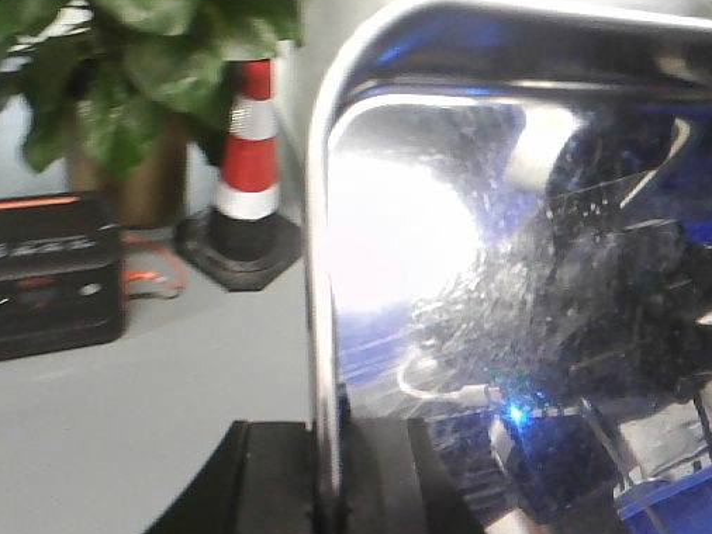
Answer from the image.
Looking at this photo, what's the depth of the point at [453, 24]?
155 millimeters
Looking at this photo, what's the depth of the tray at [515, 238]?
196 millimeters
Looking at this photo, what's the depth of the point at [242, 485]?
98 millimeters
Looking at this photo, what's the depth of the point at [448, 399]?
189 millimeters
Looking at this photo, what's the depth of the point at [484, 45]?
167 millimeters
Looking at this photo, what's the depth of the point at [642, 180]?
213 millimeters
